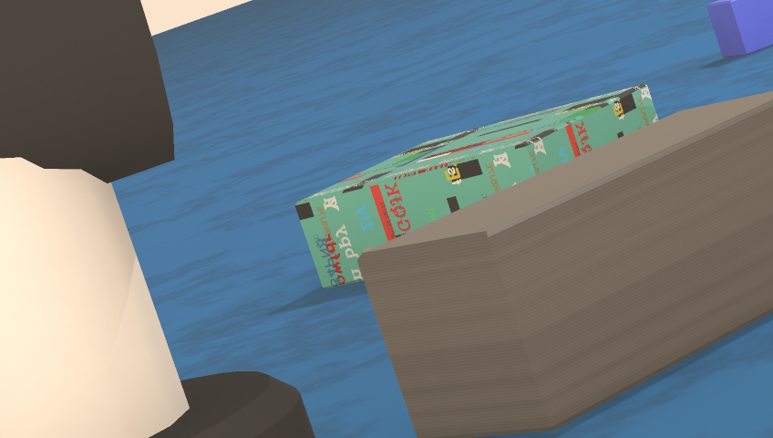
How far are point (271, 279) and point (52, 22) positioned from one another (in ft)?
1.549

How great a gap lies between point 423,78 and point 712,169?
3.562ft

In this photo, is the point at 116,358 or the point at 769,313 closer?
the point at 116,358

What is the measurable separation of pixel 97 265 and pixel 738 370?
0.450 ft

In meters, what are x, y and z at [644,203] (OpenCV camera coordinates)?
(0.052, -0.003, 0.521)

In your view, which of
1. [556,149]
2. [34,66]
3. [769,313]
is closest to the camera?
[34,66]

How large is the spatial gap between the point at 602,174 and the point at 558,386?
0.153ft

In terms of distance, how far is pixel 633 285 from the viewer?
517 mm

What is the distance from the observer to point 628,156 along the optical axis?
0.536 m

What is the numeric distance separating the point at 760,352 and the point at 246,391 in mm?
117

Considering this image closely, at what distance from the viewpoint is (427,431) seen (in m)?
0.526

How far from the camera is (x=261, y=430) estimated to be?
42.2cm

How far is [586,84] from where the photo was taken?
1.205 m

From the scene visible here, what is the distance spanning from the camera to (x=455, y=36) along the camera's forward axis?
6.438 feet

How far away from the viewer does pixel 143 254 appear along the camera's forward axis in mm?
1111

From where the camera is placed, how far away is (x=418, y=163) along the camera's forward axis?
0.796 m

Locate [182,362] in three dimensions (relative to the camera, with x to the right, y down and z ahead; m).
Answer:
(-0.059, 0.042, 0.755)

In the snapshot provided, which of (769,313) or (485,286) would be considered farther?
(769,313)

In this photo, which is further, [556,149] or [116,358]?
[556,149]

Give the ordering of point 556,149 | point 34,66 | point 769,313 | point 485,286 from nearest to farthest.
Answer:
point 34,66 < point 485,286 < point 769,313 < point 556,149

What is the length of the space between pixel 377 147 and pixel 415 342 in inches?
28.60

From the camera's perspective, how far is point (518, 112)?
1.179m

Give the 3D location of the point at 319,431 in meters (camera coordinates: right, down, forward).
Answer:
(-0.015, 0.047, 0.580)
